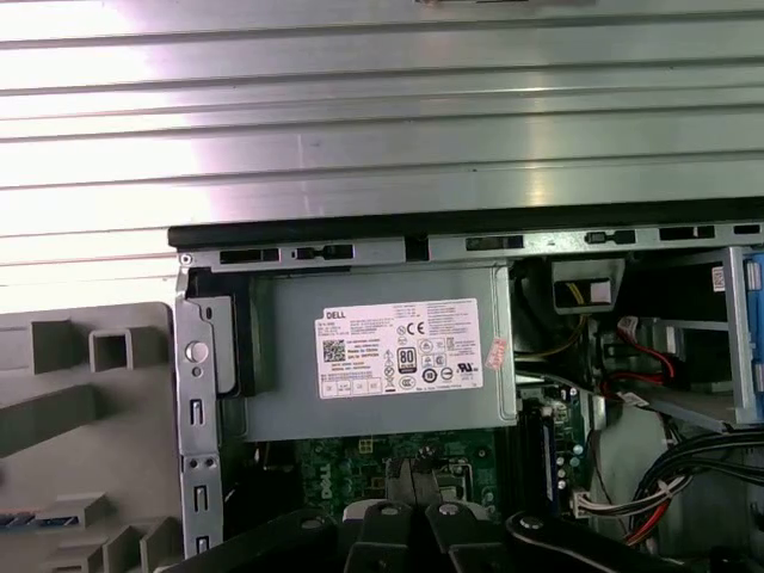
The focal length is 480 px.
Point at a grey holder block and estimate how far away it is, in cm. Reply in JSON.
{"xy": [131, 349], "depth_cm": 33.3}
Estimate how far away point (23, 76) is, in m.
0.38
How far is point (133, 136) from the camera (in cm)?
38.3
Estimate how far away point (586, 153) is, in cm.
39.1
